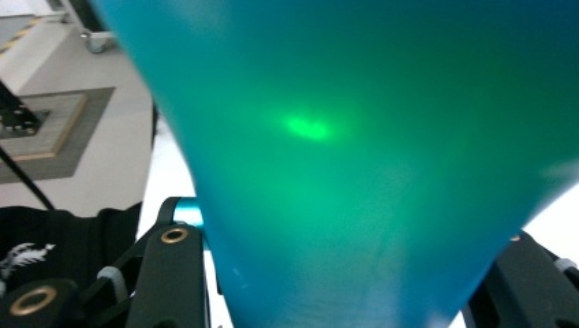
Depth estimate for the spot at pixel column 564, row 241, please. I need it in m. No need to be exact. Around 0.2m.
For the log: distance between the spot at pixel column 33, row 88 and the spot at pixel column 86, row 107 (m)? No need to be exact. That's roughly 0.4m.
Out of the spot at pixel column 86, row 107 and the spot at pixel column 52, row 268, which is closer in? The spot at pixel column 52, row 268 is closer.
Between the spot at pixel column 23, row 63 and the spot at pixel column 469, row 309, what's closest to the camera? The spot at pixel column 469, row 309 is in front.
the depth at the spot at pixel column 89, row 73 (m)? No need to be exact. The depth is 1.6m.
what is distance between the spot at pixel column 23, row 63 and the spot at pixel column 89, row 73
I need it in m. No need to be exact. About 0.5m apart.
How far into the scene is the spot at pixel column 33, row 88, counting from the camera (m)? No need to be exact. Estimated at 1.6m.
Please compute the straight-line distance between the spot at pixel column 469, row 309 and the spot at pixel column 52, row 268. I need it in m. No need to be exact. Straight line: 0.4m.
